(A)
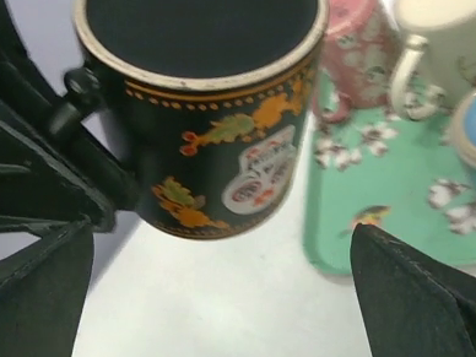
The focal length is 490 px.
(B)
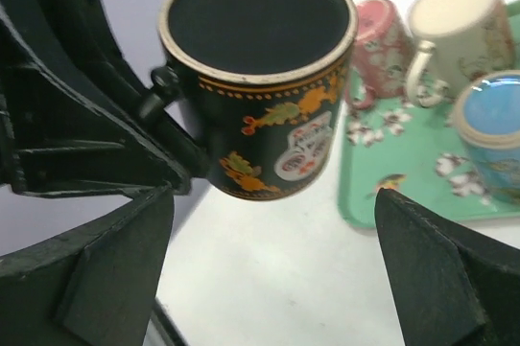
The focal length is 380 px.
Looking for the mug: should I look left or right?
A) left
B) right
B
